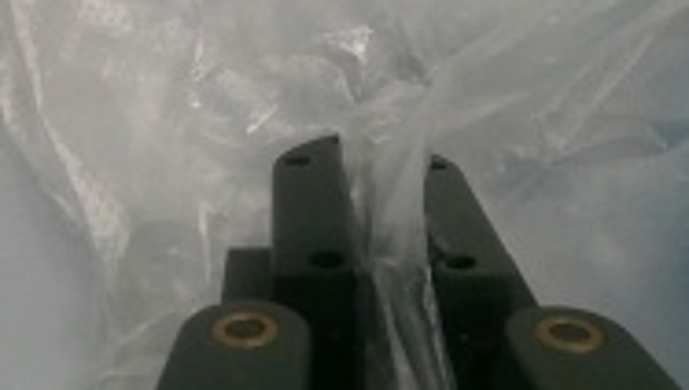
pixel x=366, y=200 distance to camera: 10.1 cm
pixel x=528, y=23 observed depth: 13.4 cm
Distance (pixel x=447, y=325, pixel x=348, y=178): 3.0 cm
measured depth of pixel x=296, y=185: 9.6 cm
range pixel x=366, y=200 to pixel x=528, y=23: 5.2 cm
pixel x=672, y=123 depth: 13.7 cm
